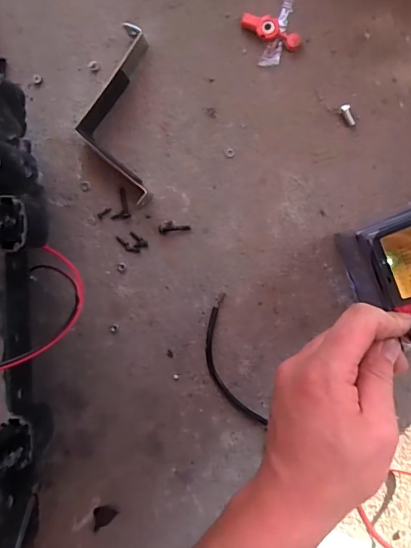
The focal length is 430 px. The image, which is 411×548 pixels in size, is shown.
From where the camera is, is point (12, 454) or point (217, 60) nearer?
point (12, 454)

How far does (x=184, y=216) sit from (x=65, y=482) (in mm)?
263

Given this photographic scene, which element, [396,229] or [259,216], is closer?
[396,229]

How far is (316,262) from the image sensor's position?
35.6 cm

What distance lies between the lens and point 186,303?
0.368m

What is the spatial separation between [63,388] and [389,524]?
0.307 m

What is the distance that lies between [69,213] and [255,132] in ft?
0.553

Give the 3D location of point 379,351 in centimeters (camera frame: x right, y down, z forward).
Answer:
(10.6, 4.8, 26.4)

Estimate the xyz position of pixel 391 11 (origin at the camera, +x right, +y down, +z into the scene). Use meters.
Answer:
(0.141, -0.198, 0.325)

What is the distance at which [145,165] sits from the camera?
1.175ft

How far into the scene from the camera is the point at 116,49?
34.8cm

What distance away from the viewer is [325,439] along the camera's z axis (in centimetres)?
22.7

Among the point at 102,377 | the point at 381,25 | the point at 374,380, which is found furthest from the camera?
the point at 102,377

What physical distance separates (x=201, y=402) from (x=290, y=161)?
217mm

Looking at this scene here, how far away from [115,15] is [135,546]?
0.453 metres

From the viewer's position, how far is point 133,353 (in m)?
0.377

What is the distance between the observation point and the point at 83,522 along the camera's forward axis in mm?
393

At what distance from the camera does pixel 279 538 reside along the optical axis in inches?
8.96

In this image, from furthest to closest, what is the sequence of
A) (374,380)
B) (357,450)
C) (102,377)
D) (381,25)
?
(102,377), (381,25), (374,380), (357,450)

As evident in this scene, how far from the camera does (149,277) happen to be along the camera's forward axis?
0.369m

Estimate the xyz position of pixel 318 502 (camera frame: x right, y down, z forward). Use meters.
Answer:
(0.060, 0.120, 0.228)

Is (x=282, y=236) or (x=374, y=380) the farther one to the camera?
(x=282, y=236)

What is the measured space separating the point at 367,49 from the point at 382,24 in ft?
0.066
